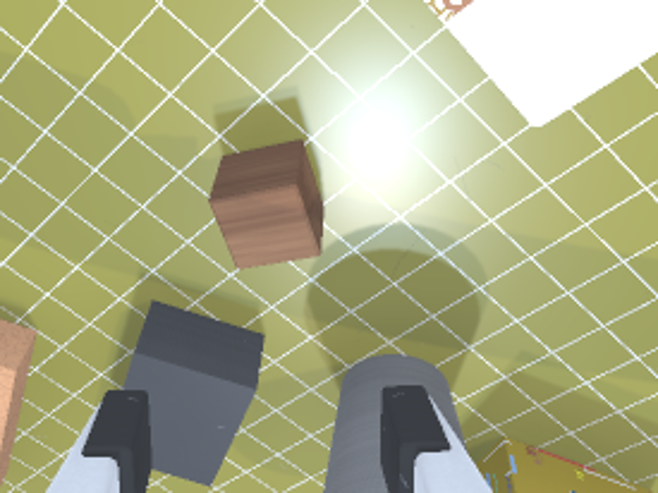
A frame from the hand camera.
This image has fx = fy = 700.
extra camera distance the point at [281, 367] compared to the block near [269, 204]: 9.1 centimeters
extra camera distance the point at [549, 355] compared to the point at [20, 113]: 6.3 centimeters
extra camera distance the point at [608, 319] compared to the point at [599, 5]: 7.9 centimeters
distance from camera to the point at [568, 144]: 23.7 centimeters
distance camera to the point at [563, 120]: 23.2 centimeters
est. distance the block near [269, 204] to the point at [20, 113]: 9.8 centimeters
